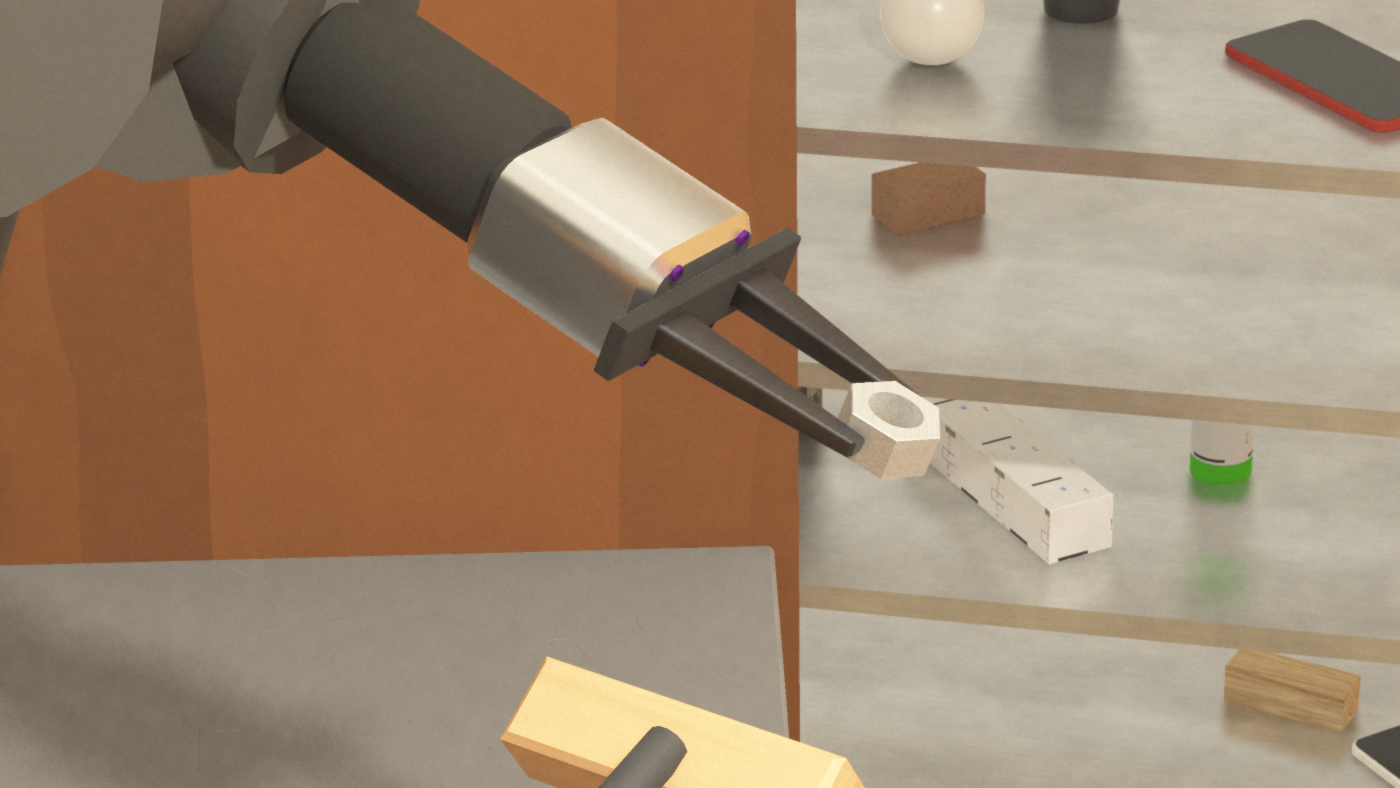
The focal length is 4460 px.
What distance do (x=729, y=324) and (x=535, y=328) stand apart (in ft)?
0.247

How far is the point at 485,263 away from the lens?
4.129ft

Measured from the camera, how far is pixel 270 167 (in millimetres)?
1313

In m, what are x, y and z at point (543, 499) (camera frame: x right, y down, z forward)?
(-0.062, 0.042, 1.768)

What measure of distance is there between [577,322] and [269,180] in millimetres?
476

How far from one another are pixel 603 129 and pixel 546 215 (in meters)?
0.046

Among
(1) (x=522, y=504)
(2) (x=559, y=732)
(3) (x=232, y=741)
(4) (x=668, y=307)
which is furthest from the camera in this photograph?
(1) (x=522, y=504)

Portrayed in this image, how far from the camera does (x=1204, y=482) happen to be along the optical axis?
3.055m

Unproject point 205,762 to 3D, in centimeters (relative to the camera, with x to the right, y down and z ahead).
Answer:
(-18.2, 13.6, 164.3)

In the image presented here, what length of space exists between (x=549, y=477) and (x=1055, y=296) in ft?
3.997

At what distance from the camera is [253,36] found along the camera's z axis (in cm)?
126.5

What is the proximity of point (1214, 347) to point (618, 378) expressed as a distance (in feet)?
3.892

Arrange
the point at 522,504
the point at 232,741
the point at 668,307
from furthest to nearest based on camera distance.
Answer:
the point at 522,504 > the point at 232,741 > the point at 668,307

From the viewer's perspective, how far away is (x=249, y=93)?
1.276 m

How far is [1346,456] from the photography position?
3.085 metres

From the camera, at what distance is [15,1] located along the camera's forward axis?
1066 millimetres

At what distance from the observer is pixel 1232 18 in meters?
2.932

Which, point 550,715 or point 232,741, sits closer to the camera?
point 550,715

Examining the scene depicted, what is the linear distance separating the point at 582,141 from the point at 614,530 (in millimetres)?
523

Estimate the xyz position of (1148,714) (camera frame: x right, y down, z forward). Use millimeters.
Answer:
(312, 223, 3101)

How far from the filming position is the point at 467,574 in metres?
1.764

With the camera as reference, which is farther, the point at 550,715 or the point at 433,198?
the point at 433,198

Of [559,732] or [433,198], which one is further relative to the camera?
[433,198]
